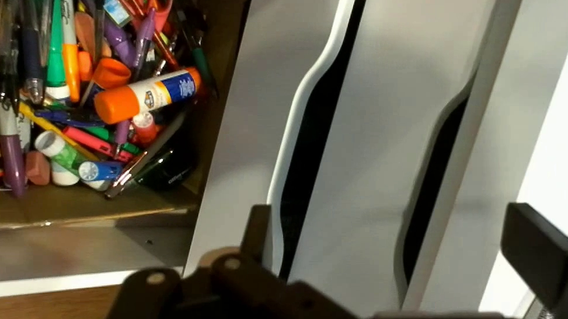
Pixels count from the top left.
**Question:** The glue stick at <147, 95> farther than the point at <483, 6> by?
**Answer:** 115 millimeters.

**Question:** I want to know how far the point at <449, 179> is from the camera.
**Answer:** 260 millimeters.

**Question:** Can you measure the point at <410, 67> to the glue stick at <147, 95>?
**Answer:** 222 millimeters.

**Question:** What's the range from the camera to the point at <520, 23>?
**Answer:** 238 millimeters.

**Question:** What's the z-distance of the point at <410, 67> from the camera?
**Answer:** 296 millimeters.

